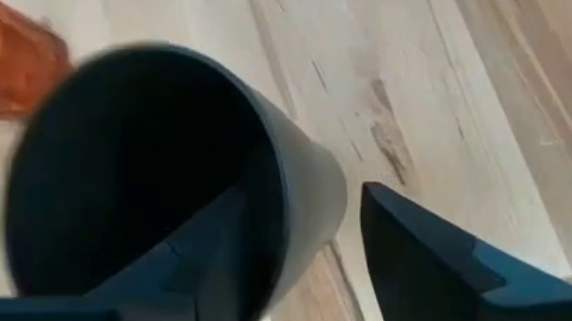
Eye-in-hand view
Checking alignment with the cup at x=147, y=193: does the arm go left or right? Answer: left
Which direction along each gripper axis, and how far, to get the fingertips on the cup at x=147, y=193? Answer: 5.5 centimeters to the left / 2.8 centimeters down / 5.5 centimeters forward
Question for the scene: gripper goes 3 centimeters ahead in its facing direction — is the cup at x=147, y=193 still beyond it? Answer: yes
